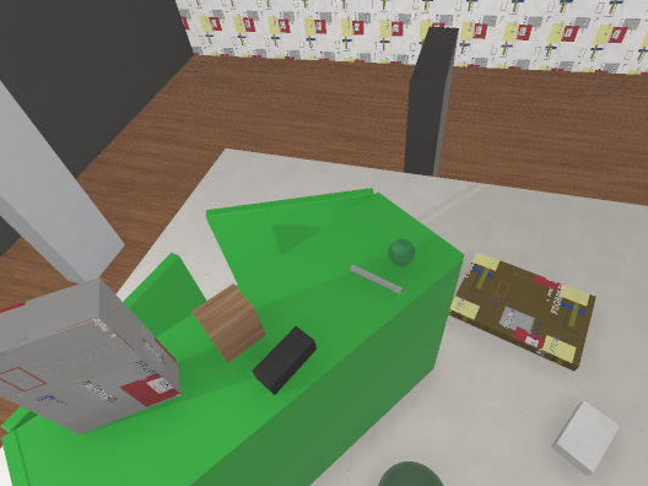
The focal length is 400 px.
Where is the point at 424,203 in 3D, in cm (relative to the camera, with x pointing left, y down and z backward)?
(-25.3, -10.1, -99.6)

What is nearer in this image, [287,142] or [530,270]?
[530,270]

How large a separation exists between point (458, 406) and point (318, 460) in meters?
0.26

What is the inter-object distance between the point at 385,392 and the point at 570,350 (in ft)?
1.19

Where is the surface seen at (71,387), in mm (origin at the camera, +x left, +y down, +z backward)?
(202, 116, -334)

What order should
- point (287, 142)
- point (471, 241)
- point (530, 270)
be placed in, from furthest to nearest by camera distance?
point (287, 142) > point (471, 241) > point (530, 270)

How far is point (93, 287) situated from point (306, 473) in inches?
16.78

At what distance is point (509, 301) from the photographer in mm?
774

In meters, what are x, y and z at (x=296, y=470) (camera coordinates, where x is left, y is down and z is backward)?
(0.036, 0.302, -0.537)

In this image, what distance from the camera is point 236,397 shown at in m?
0.40

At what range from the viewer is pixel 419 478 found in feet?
2.00

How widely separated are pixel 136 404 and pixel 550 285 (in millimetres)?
750

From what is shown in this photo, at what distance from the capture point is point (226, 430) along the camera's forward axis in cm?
38.0

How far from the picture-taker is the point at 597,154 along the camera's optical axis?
240.7cm

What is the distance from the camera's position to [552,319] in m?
0.74

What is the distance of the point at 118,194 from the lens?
2.61m

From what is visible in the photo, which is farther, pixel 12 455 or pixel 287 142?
pixel 287 142

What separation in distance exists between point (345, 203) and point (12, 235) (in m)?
2.58

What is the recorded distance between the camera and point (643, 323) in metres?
0.74

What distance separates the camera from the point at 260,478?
462mm

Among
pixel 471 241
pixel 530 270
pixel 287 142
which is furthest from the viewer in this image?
pixel 287 142

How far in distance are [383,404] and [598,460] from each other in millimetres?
327
